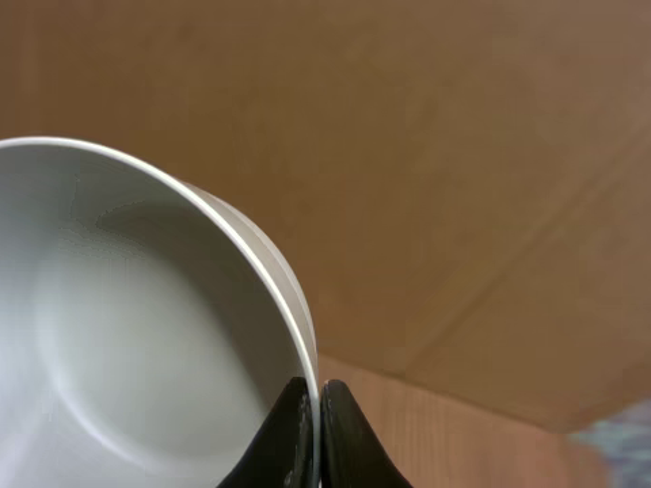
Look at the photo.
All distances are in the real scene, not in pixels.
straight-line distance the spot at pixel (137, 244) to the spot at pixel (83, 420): 6.3 centimeters.
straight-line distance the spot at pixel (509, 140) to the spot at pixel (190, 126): 21.2 centimeters.
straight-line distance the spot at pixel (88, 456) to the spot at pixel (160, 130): 23.0 centimeters.
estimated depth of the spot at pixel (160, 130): 30.9 centimeters.
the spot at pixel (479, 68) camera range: 25.6 centimeters.
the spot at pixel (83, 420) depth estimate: 14.4 centimeters.
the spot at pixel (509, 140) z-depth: 28.0 centimeters.
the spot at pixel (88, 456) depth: 13.9 centimeters.
